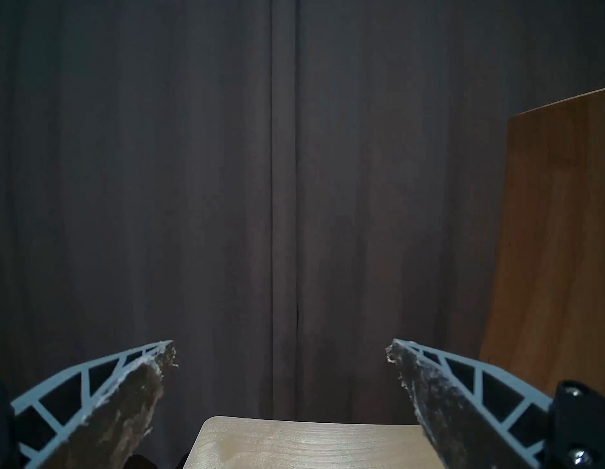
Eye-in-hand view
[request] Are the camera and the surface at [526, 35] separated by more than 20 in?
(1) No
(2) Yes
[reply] 2
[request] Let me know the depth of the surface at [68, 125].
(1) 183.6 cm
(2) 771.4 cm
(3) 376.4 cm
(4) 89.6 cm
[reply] 4
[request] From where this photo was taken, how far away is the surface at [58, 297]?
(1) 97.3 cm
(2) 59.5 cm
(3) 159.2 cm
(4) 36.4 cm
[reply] 1
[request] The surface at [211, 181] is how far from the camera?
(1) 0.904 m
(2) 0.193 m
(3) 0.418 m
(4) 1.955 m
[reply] 1
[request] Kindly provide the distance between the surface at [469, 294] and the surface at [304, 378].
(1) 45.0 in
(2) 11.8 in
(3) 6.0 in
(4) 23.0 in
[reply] 4
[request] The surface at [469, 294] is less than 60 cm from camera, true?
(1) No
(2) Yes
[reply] 1
